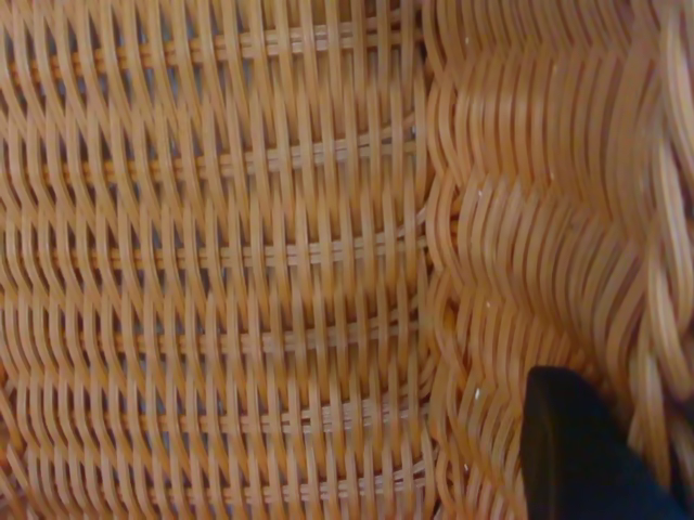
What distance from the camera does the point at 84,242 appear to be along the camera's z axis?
181 mm
